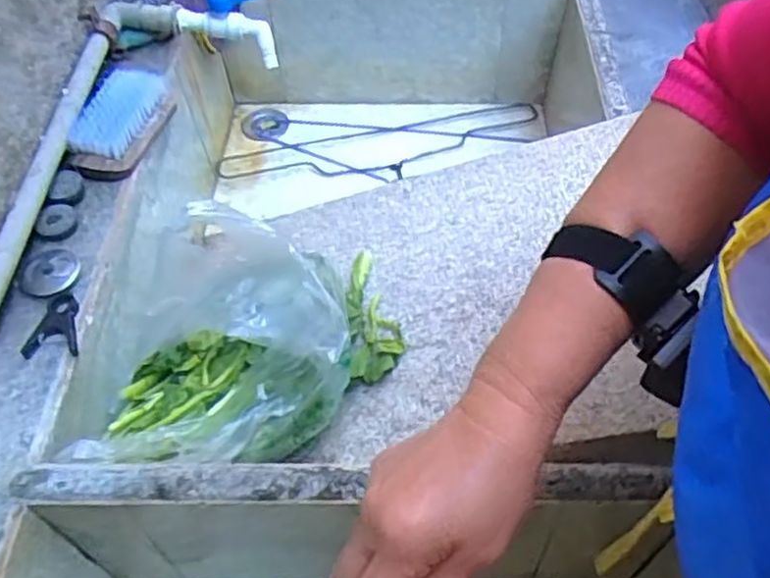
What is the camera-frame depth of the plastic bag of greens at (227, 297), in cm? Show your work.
Edges: (78, 359), (348, 357)
Real size parallel to the image plane: about 21.5 cm
Size in pixels = sqrt((348 - 78)^2 + (359 - 357)^2) = 270 px
Focal length: about 710 px
Depth = focal length * real size / size in pixels = 710 * 21.5 / 270 = 56.5 cm
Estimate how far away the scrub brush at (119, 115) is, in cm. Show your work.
Edges: (152, 70), (85, 175)
Real size parallel to the image plane: about 12.1 cm
Size in pixels = sqrt((152 - 85)^2 + (175 - 70)^2) = 125 px
Depth = focal length * real size / size in pixels = 710 * 12.1 / 125 = 68.7 cm
